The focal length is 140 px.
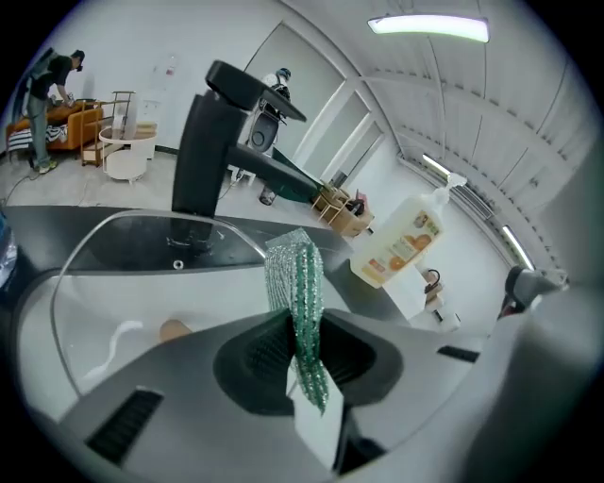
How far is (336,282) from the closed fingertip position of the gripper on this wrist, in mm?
171

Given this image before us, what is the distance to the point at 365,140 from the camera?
289.9 cm

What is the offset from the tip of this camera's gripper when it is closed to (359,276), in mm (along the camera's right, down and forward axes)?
(123, 31, 203)

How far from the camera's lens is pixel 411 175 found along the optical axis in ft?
11.655

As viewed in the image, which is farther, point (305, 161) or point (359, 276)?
point (305, 161)

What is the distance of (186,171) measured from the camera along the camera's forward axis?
0.097 meters

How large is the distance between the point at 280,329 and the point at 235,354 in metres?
0.035

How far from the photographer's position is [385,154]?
338.9cm

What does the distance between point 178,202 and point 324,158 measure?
335.6 cm

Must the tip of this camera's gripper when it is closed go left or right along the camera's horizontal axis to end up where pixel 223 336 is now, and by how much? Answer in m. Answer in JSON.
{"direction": "left", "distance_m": 0.048}

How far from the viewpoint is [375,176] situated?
3.866 metres

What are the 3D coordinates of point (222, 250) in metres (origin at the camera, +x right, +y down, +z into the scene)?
(-0.105, 0.013, 0.171)

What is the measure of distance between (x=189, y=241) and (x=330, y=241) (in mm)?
310

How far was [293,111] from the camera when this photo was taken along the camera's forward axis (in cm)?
10.4

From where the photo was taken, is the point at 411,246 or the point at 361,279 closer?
the point at 411,246

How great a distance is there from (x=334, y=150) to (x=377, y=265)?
10.917ft

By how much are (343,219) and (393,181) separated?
9.544ft

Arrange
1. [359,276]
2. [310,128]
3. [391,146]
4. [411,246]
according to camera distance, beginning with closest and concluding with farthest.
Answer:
[411,246] → [359,276] → [310,128] → [391,146]

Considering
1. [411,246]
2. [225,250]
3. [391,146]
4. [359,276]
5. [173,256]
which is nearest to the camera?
[173,256]

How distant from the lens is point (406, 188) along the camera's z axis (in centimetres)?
364.1

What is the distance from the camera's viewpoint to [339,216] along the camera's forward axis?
2584mm

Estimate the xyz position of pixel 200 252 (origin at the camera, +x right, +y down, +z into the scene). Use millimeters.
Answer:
(-121, 14, 148)

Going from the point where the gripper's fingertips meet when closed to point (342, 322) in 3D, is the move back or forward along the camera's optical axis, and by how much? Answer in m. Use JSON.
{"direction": "back", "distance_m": 0.033}

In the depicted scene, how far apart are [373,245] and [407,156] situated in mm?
5241

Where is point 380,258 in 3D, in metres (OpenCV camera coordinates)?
(0.164, 0.037, 0.277)

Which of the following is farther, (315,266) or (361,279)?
(361,279)

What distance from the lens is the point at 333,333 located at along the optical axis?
7.7cm
